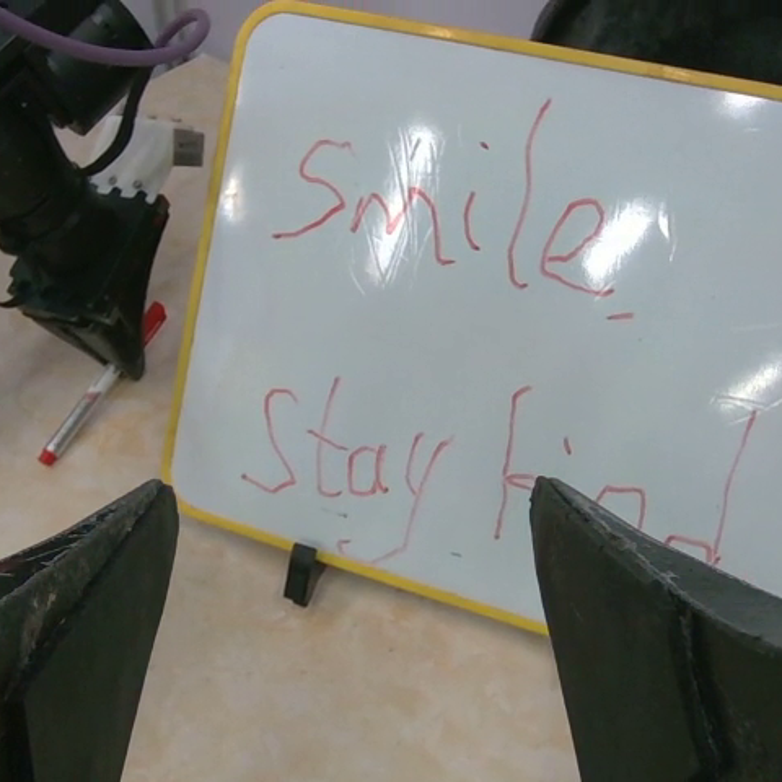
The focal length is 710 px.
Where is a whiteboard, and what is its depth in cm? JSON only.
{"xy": [595, 310], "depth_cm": 33.4}
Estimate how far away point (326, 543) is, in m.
0.388
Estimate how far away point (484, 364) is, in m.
0.351
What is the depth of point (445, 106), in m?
0.335
